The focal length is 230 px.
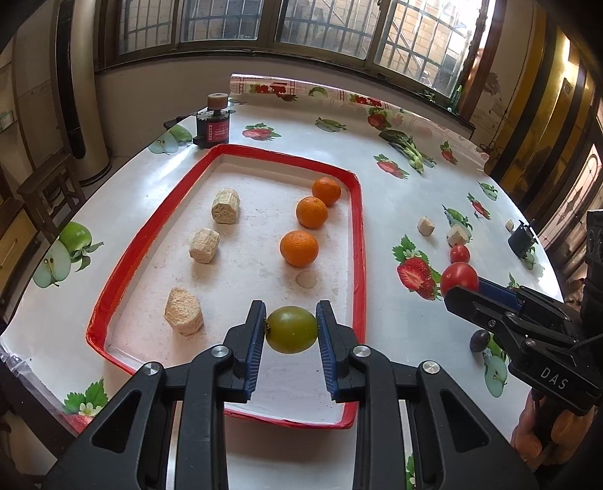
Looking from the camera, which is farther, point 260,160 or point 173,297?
point 260,160

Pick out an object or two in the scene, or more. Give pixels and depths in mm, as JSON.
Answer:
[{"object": "red-rimmed tray", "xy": [357, 234], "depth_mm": 239}, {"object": "dark plum-coloured fruit", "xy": [479, 340], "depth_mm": 178}, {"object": "green tomato", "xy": [292, 328], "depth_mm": 110}]

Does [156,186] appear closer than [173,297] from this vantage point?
No

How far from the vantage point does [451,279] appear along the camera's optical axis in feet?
0.42

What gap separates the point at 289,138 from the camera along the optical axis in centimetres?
41.4

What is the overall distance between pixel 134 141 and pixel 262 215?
1921mm

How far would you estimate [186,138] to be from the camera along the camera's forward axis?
35.0 centimetres

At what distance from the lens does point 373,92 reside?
105.1 centimetres

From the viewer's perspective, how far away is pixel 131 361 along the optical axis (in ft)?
0.45

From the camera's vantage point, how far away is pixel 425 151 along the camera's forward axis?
0.55 meters

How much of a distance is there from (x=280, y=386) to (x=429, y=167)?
569 millimetres

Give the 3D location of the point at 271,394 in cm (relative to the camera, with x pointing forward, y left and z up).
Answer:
(14.6, 1.3, -10.8)

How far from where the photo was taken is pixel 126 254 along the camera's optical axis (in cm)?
16.5

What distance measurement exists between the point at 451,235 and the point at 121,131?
2185 millimetres

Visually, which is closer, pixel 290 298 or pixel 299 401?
pixel 299 401

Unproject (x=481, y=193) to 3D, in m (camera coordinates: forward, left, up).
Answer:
(0.487, -0.552, 0.156)

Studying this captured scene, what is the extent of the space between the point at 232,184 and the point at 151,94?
1610 millimetres

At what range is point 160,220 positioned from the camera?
0.21 meters
